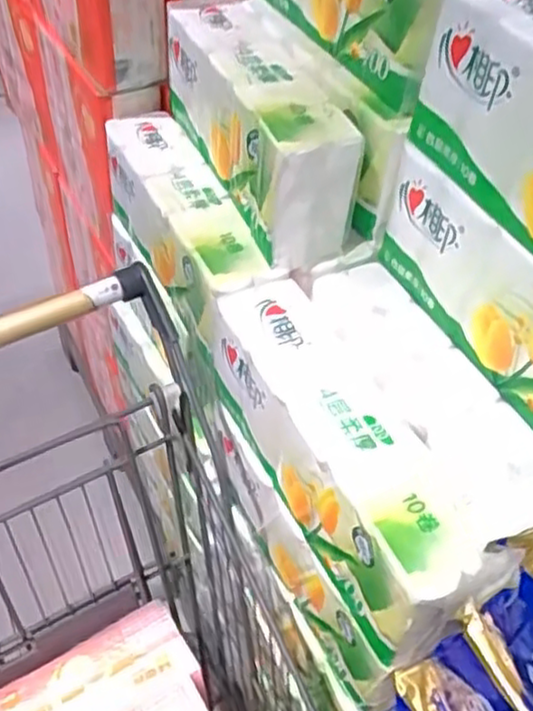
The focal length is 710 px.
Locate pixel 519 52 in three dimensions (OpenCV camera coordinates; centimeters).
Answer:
(18.2, -21.7, 51.9)

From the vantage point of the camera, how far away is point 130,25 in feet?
2.947

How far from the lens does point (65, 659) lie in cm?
70.1

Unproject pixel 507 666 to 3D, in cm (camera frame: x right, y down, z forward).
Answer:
(15.7, 20.3, 46.8)

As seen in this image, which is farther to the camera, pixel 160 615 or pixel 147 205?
pixel 147 205

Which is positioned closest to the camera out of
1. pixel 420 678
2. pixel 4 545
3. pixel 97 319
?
pixel 420 678

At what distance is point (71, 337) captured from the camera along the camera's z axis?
1.771 metres

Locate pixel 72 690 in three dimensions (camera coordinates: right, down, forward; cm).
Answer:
(-18.6, 32.1, 67.9)

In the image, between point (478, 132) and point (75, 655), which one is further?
point (75, 655)

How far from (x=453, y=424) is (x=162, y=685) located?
0.372 meters

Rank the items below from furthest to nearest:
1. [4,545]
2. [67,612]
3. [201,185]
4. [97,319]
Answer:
[97,319] → [201,185] → [67,612] → [4,545]

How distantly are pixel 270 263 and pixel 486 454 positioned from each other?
28.9 cm

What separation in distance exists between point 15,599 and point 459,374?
472 millimetres

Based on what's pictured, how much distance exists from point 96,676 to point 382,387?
39.5 cm

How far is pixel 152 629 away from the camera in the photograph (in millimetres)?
723

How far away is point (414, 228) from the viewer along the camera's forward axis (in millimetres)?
691

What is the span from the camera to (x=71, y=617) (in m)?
0.718

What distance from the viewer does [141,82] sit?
0.932 metres

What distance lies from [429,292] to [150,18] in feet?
1.605

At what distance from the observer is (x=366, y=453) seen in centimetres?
60.4

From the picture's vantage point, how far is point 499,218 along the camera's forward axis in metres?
0.589

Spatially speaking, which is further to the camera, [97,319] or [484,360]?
[97,319]

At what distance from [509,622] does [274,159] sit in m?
0.437
